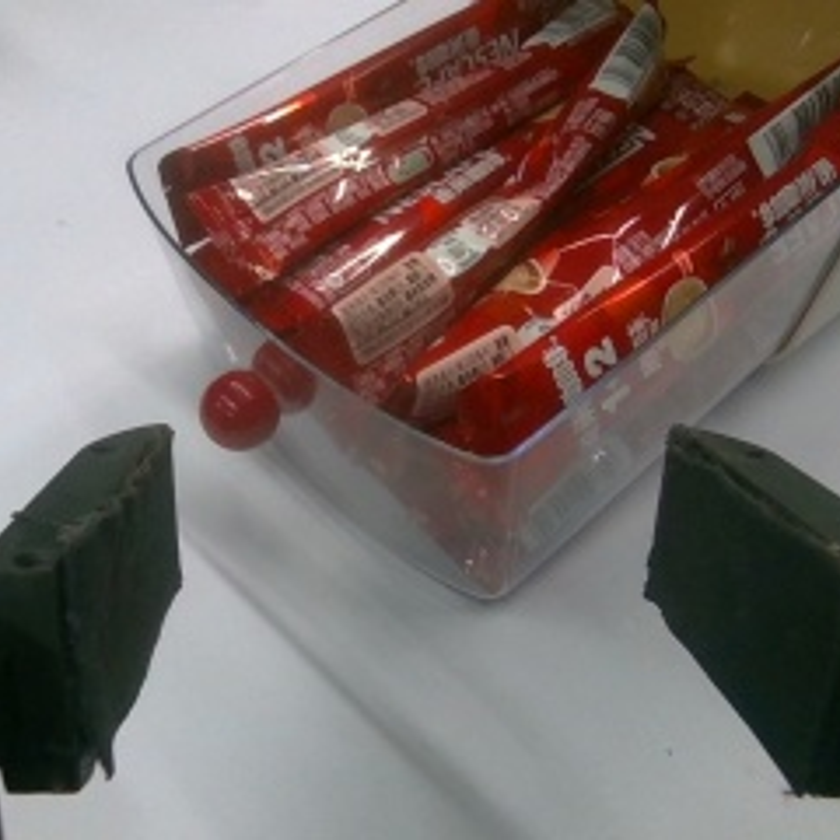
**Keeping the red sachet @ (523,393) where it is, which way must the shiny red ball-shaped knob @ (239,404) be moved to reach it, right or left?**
right

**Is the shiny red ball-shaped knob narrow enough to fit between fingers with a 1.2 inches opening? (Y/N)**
Y

